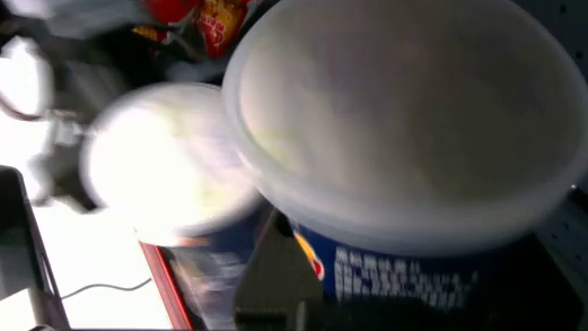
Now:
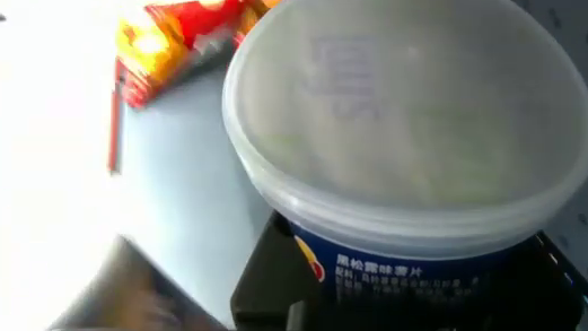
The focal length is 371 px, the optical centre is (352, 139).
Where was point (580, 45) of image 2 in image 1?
out of view
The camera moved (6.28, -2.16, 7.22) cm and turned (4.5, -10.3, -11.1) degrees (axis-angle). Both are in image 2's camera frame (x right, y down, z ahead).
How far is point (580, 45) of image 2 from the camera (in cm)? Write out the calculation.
In image 1: out of view, so can't triangulate
Depth by eye: about 18.9 cm
